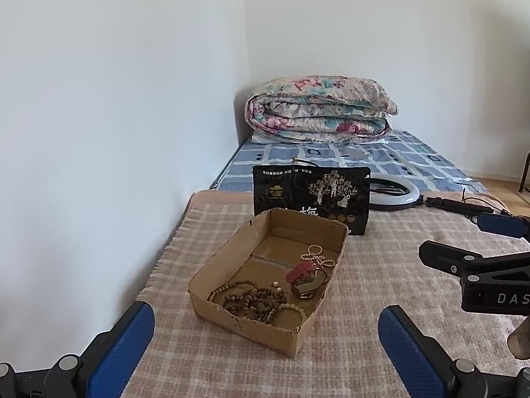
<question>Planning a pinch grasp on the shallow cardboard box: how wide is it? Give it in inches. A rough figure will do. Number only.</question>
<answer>7</answer>
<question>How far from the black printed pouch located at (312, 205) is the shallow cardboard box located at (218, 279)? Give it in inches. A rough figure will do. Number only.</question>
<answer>10</answer>
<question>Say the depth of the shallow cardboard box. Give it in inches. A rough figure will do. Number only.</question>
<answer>17</answer>
